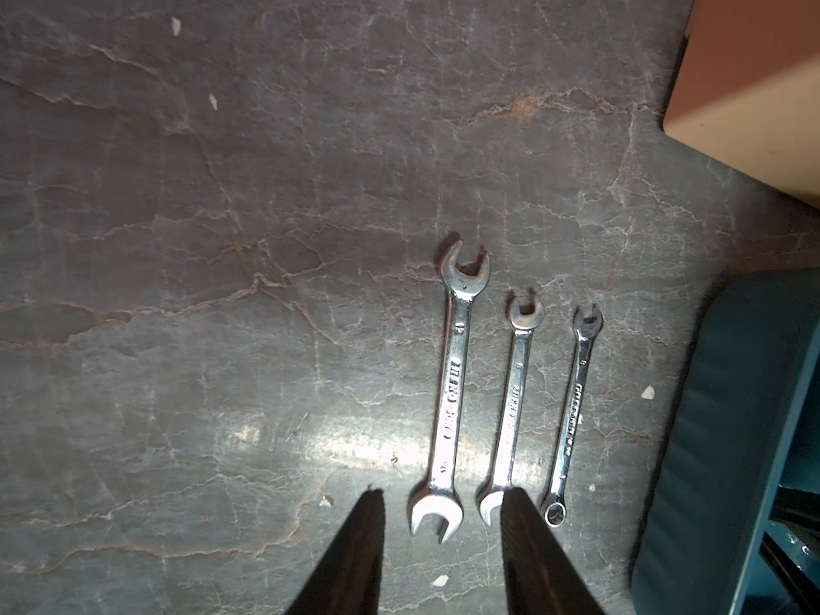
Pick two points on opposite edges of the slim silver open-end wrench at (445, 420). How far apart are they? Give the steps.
Real span ≈ 12.4 cm
Edges: (435, 514), (461, 272)
Span in the image = √((461 - 435)² + (514 - 272)²) = 243 px
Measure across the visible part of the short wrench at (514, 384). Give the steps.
Real span ≈ 10.4 cm
Edges: (495, 507), (525, 314)
Span in the image = √((525 - 495)² + (507 - 314)²) = 195 px
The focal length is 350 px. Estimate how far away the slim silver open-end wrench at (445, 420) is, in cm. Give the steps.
Depth = focal length × real span / span in the image = 350 × 12.4 / 243 = 17.9 cm
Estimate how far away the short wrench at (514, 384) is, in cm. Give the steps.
Depth = focal length × real span / span in the image = 350 × 10.4 / 195 = 18.7 cm
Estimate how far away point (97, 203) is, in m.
0.146
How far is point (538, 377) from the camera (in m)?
0.196
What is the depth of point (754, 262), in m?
0.215
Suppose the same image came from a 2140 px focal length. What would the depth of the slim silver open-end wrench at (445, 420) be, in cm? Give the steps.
Depth = focal length × real span / span in the image = 2140 × 12.4 / 243 = 109.2 cm
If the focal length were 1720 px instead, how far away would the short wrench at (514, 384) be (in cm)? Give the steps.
Depth = focal length × real span / span in the image = 1720 × 10.4 / 195 = 91.7 cm
